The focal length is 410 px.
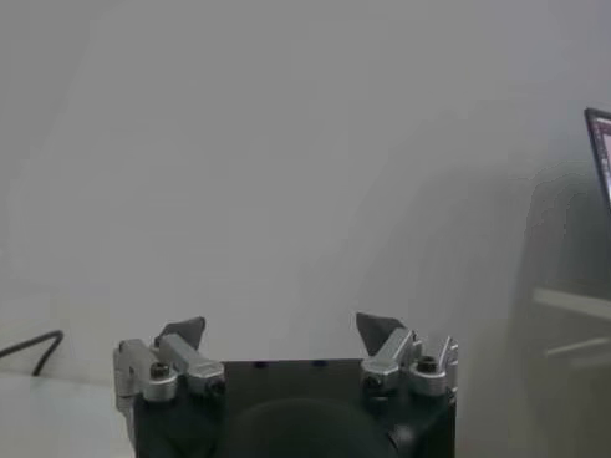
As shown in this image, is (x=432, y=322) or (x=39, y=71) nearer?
(x=39, y=71)

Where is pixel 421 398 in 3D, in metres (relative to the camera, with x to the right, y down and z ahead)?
(0.043, 0.064, 0.156)

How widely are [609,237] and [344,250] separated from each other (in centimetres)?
43.6

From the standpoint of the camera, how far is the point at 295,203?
561 mm

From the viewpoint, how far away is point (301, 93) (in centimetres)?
55.6

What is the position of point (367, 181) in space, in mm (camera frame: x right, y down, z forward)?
(85, -67, 585)

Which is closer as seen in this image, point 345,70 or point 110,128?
point 110,128

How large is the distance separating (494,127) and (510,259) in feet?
0.653

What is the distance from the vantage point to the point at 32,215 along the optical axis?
0.487m

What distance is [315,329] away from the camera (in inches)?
22.50

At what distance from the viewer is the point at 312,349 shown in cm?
57.1

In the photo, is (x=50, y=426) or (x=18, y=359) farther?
(x=18, y=359)

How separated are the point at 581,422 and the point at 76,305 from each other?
774mm

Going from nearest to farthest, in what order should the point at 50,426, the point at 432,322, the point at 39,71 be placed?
1. the point at 50,426
2. the point at 39,71
3. the point at 432,322

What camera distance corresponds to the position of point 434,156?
0.610 meters

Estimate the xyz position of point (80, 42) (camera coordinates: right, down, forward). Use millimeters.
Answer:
(-279, -231, 486)

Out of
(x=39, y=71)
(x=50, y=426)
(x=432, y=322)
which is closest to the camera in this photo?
(x=50, y=426)

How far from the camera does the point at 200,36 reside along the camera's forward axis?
519 millimetres

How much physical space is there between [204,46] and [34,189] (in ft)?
0.926

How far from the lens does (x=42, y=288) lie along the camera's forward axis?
49.1 cm

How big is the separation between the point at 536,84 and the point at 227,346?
599mm

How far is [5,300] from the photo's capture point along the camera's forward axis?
48.2cm

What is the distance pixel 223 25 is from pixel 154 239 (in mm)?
290
